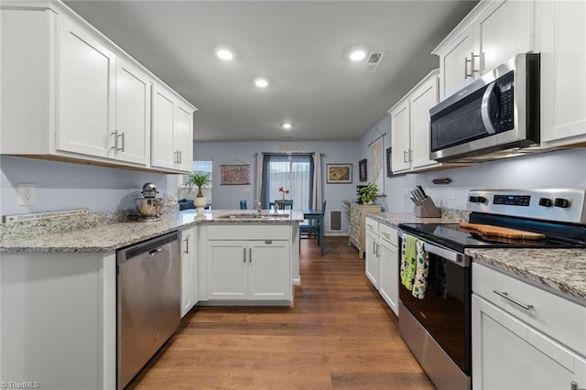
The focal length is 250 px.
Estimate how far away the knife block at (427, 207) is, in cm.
250.0
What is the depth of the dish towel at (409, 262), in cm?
169.4
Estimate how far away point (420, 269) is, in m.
1.53
